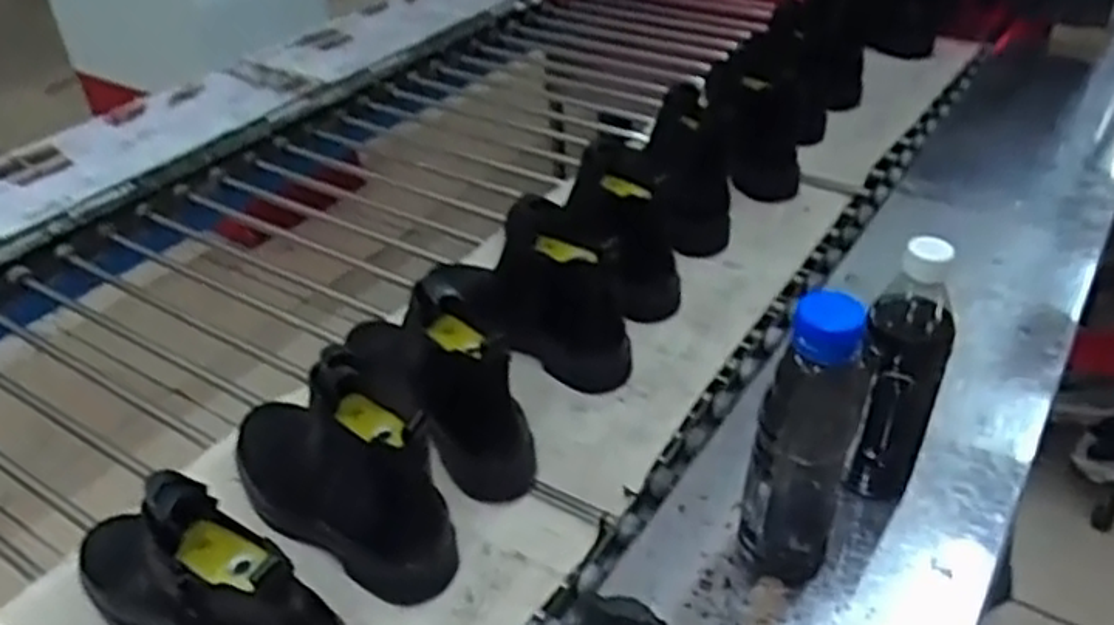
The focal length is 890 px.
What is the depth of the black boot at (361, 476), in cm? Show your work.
Edges: (248, 413), (451, 581)
True size ~ 20.0 cm
Apparent size = sqrt((451 - 248)**2 + (581 - 413)**2) = 264 px
Depth = focal length * true size / apparent size = 890 * 20.0 / 264 = 67.4 cm
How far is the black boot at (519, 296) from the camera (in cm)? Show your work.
Edges: (459, 264), (610, 391)
True size ~ 18.7 cm
Apparent size = sqrt((610 - 459)**2 + (391 - 264)**2) = 197 px
Depth = focal length * true size / apparent size = 890 * 18.7 / 197 = 84.5 cm
